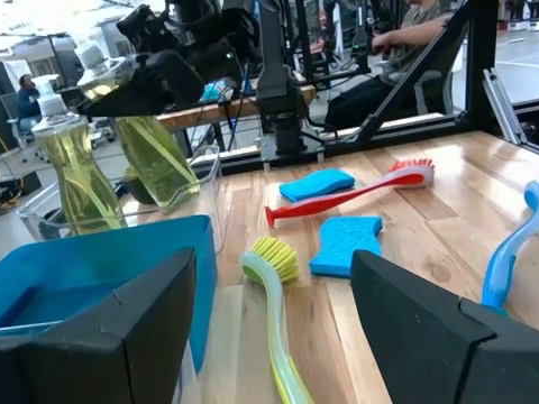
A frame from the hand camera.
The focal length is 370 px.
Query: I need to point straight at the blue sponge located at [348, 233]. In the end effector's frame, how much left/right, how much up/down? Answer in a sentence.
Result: It's 110 mm right and 126 mm down.
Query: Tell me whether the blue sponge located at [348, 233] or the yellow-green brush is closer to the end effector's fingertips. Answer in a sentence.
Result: Pretty sure it's the yellow-green brush.
